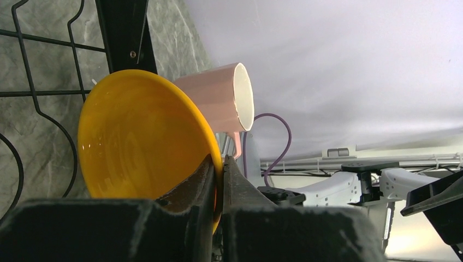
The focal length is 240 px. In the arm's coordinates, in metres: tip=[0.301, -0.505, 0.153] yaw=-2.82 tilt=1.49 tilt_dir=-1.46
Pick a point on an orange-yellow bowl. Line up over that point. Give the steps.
Orange-yellow bowl: at (147, 141)
Spot straight below the gripper: (126, 171)
Error right in the image ≈ -0.008 m, after correcting for the viewing angle (in raw pixels, the point is right of the landing spot)
Error up in the image ≈ 0.018 m
Image right, in the arm's axes = (cos(yaw), sin(yaw)) = (cos(-2.82), sin(-2.82)) = (-0.949, -0.316)
Image up, in the arm's axes = (-sin(yaw), cos(yaw)) = (0.316, -0.949)
Move = error right * image right + error up * image up = -0.008 * (-0.949, -0.316) + 0.018 * (0.316, -0.949) = (0.013, -0.015) m
New position = tip + move = (0.301, -0.505) + (0.013, -0.015) = (0.314, -0.520) m
Distance to move = sqrt(0.013^2 + (-0.015)^2) = 0.01985 m
Already lined up (within 0.02 m)? 0.01985 < 0.02, so yes
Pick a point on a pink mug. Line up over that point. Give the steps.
Pink mug: at (217, 88)
Spot straight below the gripper: (126, 171)
Error right in the image ≈ 0.062 m
Error up in the image ≈ 0.108 m
Image right, in the arm's axes = (cos(yaw), sin(yaw)) = (cos(-2.82), sin(-2.82)) = (-0.949, -0.316)
Image up, in the arm's axes = (-sin(yaw), cos(yaw)) = (0.316, -0.949)
Move = error right * image right + error up * image up = 0.062 * (-0.949, -0.316) + 0.108 * (0.316, -0.949) = (-0.025, -0.122) m
New position = tip + move = (0.301, -0.505) + (-0.025, -0.122) = (0.276, -0.627) m
Distance to move = sqrt((-0.025)^2 + (-0.122)^2) = 0.125 m
Already lined up (within 0.02 m)? 0.125 >= 0.02, so no
